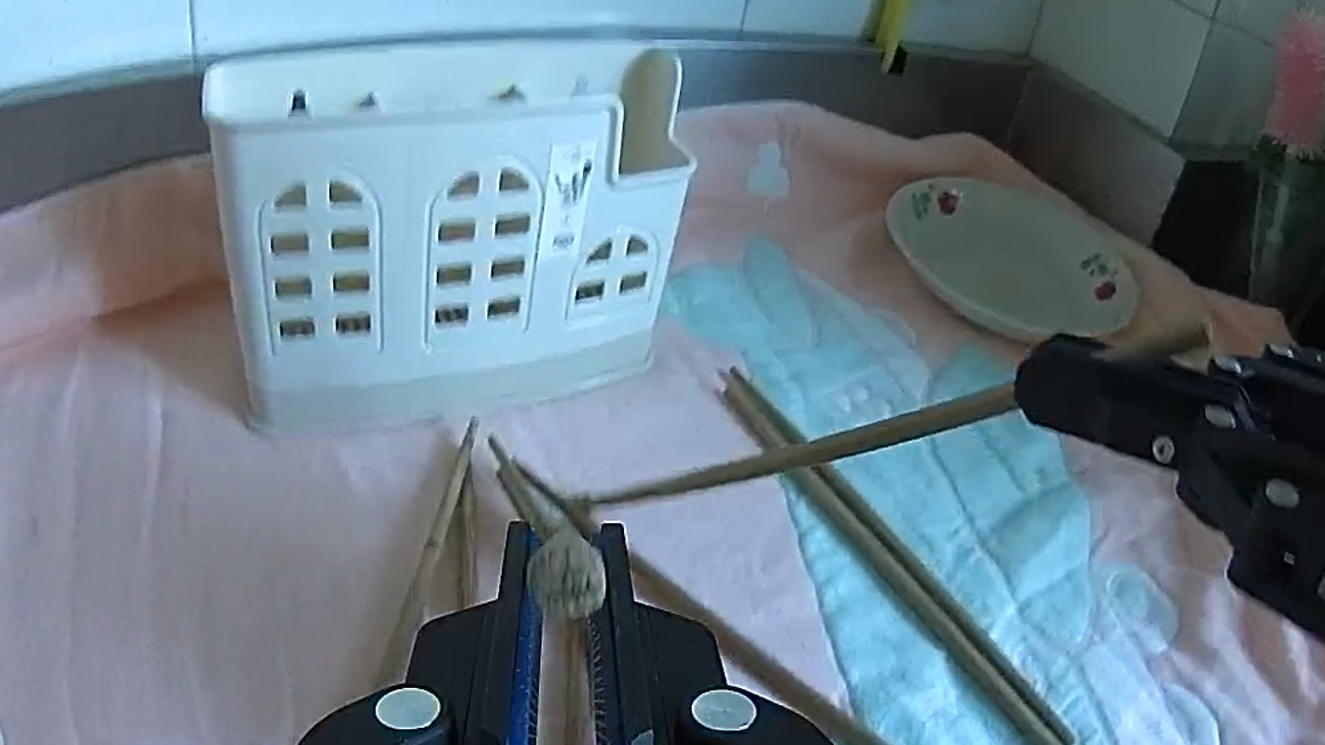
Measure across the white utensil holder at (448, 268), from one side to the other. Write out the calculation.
Actual size ≈ 15.3 cm
Edge pixels: (440, 48), (471, 409)
Apparent size = sqrt((471 - 440)^2 + (409 - 48)^2) = 362 px
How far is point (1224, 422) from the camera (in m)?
0.116
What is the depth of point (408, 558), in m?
0.290
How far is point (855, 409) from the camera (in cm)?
38.9
